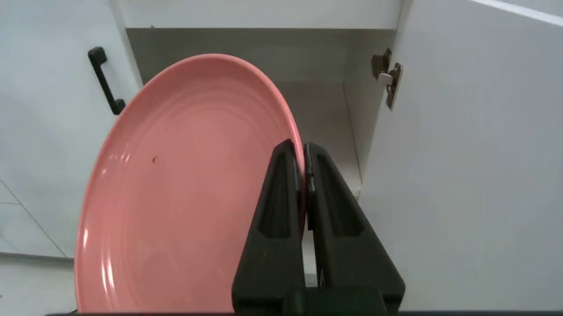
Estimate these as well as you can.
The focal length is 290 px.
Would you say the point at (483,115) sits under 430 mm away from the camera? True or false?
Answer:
true
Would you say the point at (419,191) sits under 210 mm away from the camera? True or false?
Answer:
false
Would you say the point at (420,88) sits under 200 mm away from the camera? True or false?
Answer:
false
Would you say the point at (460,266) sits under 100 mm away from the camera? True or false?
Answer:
false
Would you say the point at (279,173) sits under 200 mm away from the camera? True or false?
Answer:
true
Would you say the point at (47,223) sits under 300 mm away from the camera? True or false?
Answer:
false
